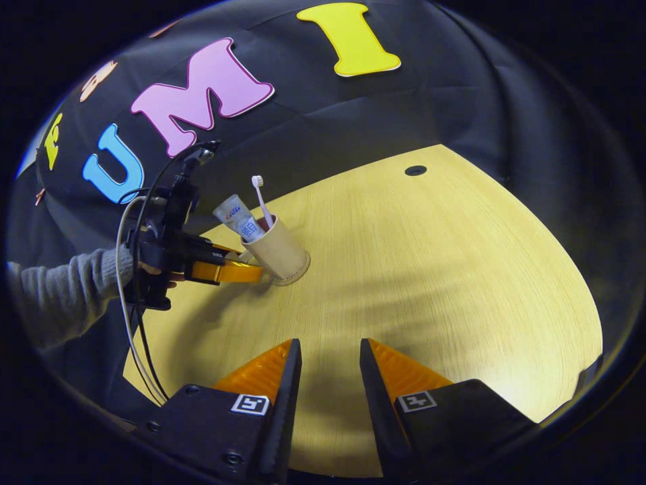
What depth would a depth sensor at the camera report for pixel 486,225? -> Around 258 mm.
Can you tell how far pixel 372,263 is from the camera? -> 320 mm or so.
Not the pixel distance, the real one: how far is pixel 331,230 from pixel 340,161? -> It's about 272 mm.
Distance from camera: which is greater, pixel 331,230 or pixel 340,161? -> Pixel 340,161 is farther.
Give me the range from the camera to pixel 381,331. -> 233 mm.
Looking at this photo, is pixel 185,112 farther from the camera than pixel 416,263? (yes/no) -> Yes.
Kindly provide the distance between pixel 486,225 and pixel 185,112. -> Straight line: 705 mm.
